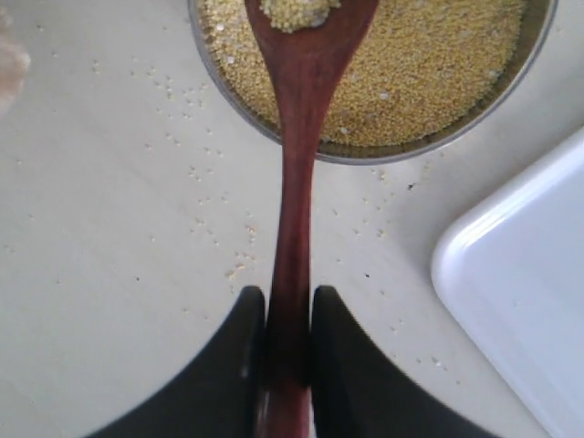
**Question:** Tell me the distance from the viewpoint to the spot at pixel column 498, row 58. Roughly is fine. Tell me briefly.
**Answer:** The spot at pixel column 498, row 58 is at a depth of 18 centimetres.

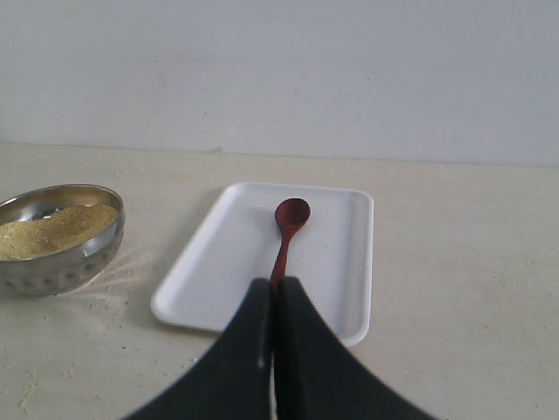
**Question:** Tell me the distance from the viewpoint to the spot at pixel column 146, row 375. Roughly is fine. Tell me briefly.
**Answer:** The spot at pixel column 146, row 375 is at a depth of 35 centimetres.

